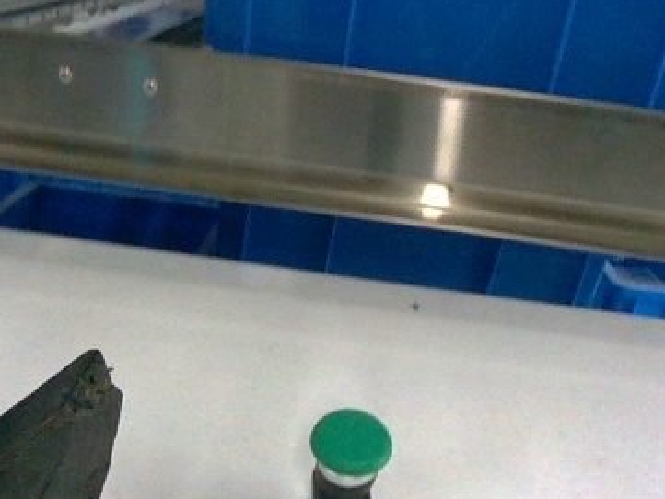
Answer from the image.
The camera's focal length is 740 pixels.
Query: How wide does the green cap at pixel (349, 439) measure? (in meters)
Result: Roughly 0.04 meters
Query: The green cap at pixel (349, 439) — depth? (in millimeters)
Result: Roughly 343 millimeters
